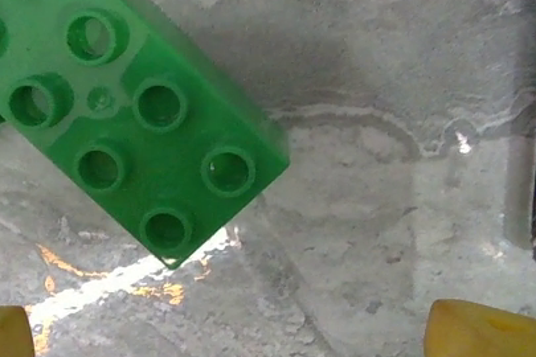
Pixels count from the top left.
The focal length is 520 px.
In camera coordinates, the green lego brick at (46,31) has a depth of 8.8 centimeters.
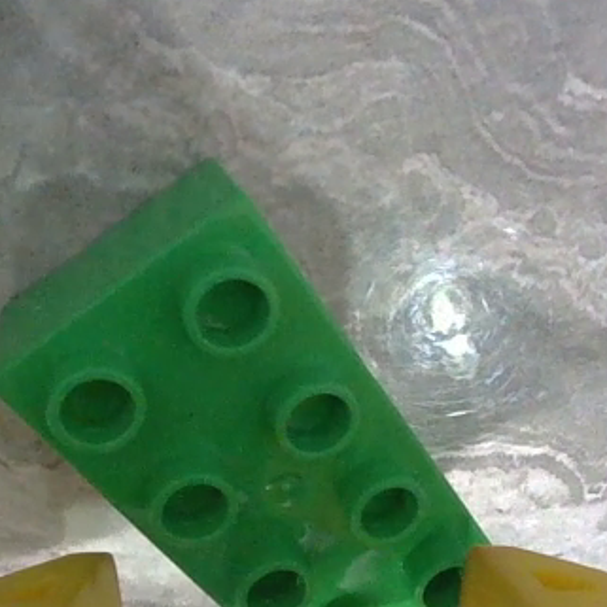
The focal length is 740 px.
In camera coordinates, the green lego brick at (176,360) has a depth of 7.4 centimeters.
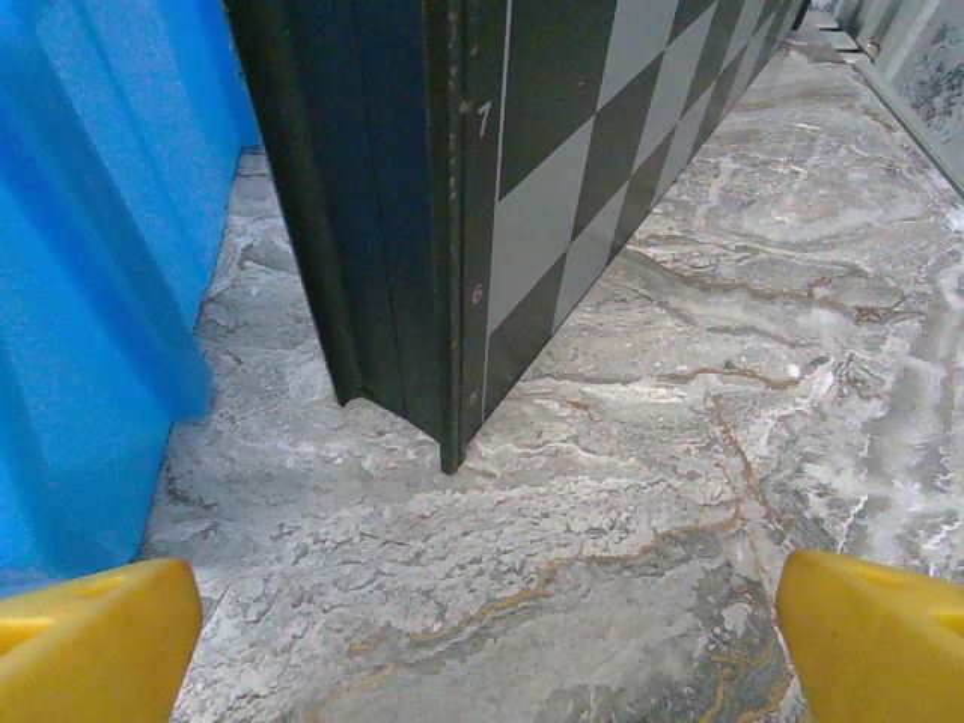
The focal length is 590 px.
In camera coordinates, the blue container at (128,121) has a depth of 14.6 centimeters.
